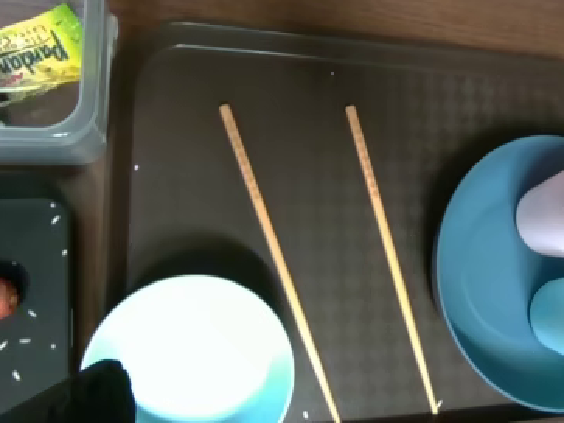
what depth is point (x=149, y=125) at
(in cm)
36.7 centimetres

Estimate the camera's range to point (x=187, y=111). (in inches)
14.6 inches

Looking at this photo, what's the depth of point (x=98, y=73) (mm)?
307 millimetres

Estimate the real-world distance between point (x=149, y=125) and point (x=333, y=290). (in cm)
17.3 centimetres

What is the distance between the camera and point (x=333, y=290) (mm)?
366 millimetres

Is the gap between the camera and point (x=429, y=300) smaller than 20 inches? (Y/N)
Y

